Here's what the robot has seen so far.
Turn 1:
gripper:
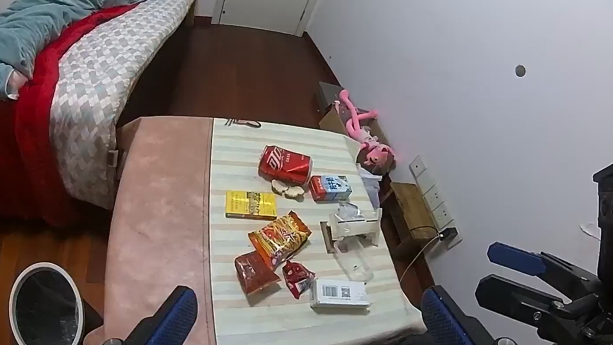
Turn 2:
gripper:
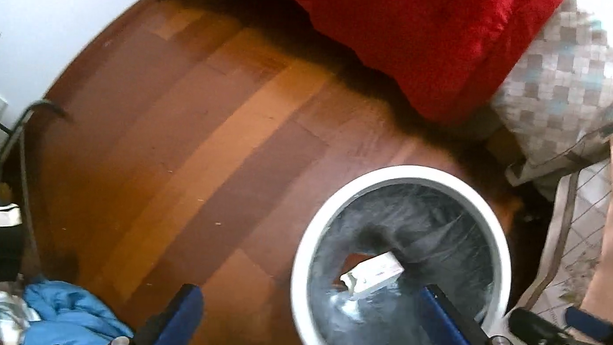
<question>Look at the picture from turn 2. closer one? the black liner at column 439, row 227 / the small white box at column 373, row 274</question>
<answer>The black liner</answer>
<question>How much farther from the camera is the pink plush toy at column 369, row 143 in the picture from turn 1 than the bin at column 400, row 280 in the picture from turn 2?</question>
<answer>75.0 centimeters</answer>
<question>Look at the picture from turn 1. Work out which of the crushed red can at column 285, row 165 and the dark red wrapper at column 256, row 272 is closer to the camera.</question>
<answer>The dark red wrapper</answer>
